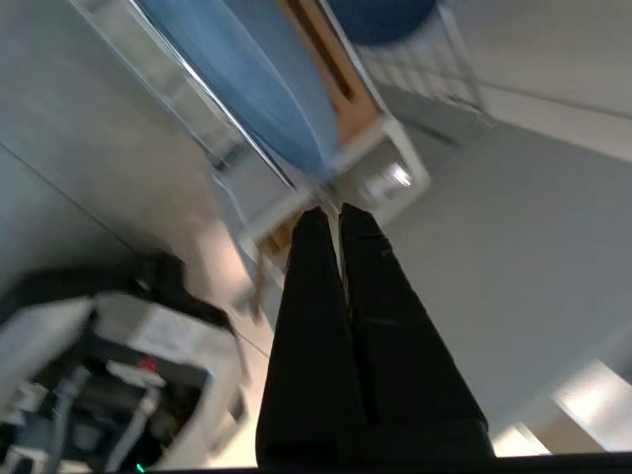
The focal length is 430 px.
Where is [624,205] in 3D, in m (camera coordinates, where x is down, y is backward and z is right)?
(-0.021, -0.297, 0.209)

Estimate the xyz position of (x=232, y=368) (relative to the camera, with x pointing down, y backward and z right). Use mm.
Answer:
(257, -835, -167)

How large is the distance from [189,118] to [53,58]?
251mm

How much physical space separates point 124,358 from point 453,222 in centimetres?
62.1

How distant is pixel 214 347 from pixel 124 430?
24.7cm

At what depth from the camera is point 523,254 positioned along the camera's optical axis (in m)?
0.32

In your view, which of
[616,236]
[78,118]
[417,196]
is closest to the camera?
[616,236]

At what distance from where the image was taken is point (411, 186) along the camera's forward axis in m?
0.39

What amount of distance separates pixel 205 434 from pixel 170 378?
0.17 meters

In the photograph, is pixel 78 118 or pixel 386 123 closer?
pixel 386 123

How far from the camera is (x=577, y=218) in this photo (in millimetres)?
311

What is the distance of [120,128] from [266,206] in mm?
504

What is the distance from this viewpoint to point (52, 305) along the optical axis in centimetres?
65.3

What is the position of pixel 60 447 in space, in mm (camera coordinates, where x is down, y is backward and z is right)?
(378, -743, -459)

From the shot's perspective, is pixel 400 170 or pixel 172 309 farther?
pixel 172 309

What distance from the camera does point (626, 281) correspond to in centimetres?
26.5

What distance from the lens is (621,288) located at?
0.866 feet

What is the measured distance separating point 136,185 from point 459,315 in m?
0.67

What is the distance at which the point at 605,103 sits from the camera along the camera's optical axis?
1.317 feet

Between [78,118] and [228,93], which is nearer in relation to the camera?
[228,93]

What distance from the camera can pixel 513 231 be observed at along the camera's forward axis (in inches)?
13.05

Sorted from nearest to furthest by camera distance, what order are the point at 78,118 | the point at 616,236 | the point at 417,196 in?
the point at 616,236, the point at 417,196, the point at 78,118

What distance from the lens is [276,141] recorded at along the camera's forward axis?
344mm
